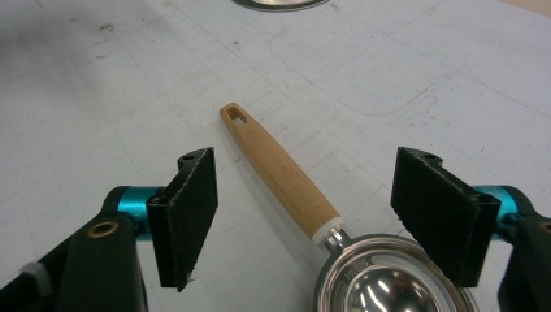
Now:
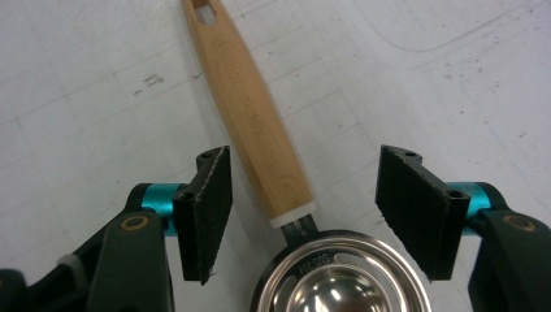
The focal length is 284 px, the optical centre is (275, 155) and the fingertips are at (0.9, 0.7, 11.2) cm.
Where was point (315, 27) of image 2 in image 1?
[311, 116]
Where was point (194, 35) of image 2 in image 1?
[233, 133]
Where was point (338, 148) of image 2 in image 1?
[349, 185]
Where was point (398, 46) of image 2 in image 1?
[370, 114]
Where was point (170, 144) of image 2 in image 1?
[225, 207]
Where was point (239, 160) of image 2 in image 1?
[279, 202]
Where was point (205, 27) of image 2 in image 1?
[241, 126]
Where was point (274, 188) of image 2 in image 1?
[310, 211]
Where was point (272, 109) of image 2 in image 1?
[295, 162]
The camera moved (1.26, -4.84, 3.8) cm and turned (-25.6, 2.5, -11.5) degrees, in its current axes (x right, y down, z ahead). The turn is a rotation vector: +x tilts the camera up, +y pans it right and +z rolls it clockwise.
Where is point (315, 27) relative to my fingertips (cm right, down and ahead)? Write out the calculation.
In image 1: (311, 116)
Lens distortion: small
Corrected for the turn = (311, 116) rotated by (25.6, -2.5, 11.5) degrees = (326, -22)
Disparity in y = -22 − 27 = -49 px
Pixels from centre = -22 − 155 = -177 px
Depth = (focal length × move down − pixels from centre × move ahead) ÷ disparity = (284 × (-4.84) − (-177) × 3.8) ÷ (-49) = (-1374.56 − (-672.6)) ÷ (-49) = -701.96 ÷ (-49) = 14.3 cm
Right of the camera = (x − centre x) × depth ÷ focal length = (315 − 275) × 14.3 ÷ 284 = 2.0 cm
Down from the camera = (y − centre y) × depth ÷ focal length = (27 − 155) × 14.3 ÷ 284 = -6.4 cm
From the fingertips = (right, down, depth) − fingertips = (2.0, -6.4, 14.3) − (0.9, 0.7, 11.2) = (1.1, -7.1, 3.1) cm
Between the fingers? no
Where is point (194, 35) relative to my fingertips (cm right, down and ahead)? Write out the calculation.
In image 1: (233, 133)
Lens distortion: small
Corrected for the turn = (233, 133) rotated by (25.6, -2.5, 11.5) degrees = (233, -20)
Disparity in y = -20 − 35 = -55 px
Pixels from centre = -20 − 155 = -175 px
Depth = (focal length × move down − pixels from centre × move ahead) ÷ disparity = (284 × (-4.84) − (-175) × 3.8) ÷ (-55) = (-1374.56 − (-665)) ÷ (-55) = -709.56 ÷ (-55) = 12.9 cm
Right of the camera = (x − centre x) × depth ÷ focal length = (194 − 275) × 12.9 ÷ 284 = -3.7 cm
Down from the camera = (y − centre y) × depth ÷ focal length = (35 − 155) × 12.9 ÷ 284 = -5.5 cm
From the fingertips = (right, down, depth) − fingertips = (-3.7, -5.5, 12.9) − (0.9, 0.7, 11.2) = (-4.6, -6.2, 1.7) cm
Between the fingers? no
